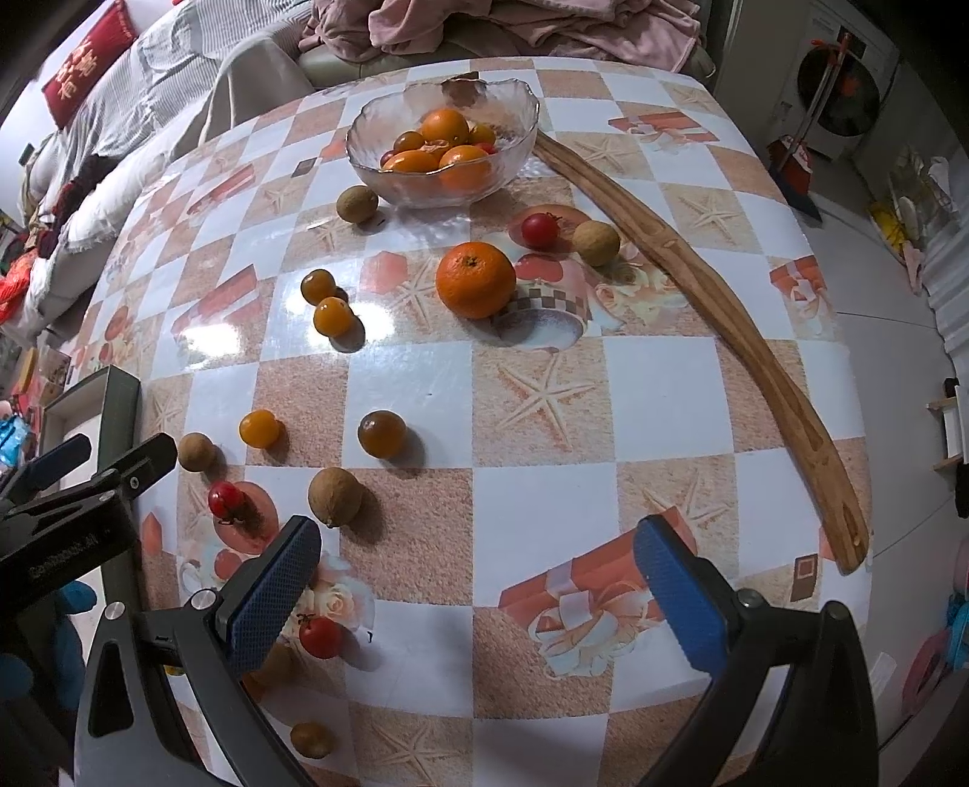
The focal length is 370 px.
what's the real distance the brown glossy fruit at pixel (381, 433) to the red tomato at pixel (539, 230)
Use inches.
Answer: 5.3 inches
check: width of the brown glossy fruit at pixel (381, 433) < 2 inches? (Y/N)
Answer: Y
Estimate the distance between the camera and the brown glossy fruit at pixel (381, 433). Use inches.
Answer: 6.3 inches
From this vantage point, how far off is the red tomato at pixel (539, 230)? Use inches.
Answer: 7.2 inches
